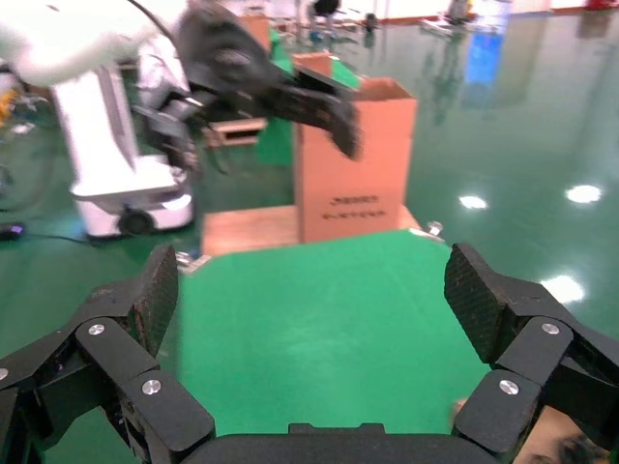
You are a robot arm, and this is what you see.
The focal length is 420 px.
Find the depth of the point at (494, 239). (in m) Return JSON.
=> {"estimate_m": 2.16}
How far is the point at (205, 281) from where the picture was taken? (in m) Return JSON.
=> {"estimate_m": 0.89}
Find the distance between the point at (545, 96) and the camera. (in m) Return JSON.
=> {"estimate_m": 3.88}
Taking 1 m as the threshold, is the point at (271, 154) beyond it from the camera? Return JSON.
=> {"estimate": true}
